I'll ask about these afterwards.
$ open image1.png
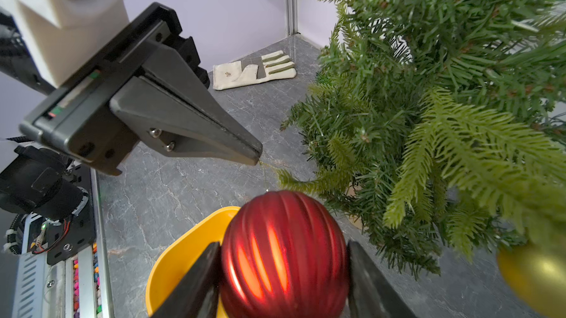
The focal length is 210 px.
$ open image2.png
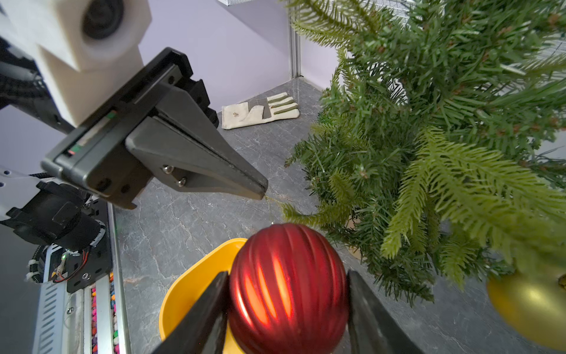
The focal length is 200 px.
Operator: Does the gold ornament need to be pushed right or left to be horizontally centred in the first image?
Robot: left
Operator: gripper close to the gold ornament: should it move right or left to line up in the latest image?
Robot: right
